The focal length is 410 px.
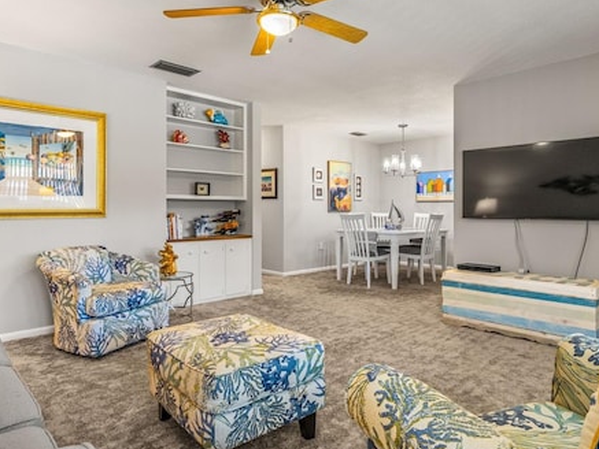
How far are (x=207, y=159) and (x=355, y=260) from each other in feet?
8.21

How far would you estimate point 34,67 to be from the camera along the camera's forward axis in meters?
3.53

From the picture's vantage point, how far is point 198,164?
16.8 ft

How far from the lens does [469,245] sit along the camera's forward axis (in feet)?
14.6

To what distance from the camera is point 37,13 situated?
9.24 ft

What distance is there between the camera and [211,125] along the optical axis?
4951 millimetres

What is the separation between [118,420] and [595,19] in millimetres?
3991

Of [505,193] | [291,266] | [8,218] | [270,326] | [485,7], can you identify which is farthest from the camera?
[291,266]

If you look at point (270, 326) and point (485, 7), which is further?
point (485, 7)

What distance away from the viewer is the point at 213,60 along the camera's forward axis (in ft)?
12.3

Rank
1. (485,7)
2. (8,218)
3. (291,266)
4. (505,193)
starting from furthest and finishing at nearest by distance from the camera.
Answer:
(291,266), (505,193), (8,218), (485,7)

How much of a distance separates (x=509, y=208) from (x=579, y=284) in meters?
1.00

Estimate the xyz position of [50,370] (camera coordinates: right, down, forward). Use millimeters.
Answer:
(-1669, 974, 2804)

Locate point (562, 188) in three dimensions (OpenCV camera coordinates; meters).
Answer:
(2.39, -0.33, 3.69)

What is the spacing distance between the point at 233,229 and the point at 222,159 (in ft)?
3.01

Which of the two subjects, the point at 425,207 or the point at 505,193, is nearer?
the point at 505,193

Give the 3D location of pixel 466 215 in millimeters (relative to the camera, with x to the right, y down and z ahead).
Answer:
(1794, -100, 4387)

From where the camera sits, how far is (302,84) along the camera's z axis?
4.43m

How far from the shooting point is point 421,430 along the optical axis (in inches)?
35.0

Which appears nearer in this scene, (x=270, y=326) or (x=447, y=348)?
(x=270, y=326)

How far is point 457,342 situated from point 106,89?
3.90 metres

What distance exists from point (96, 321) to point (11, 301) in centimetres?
108

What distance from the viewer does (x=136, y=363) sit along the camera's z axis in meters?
2.89
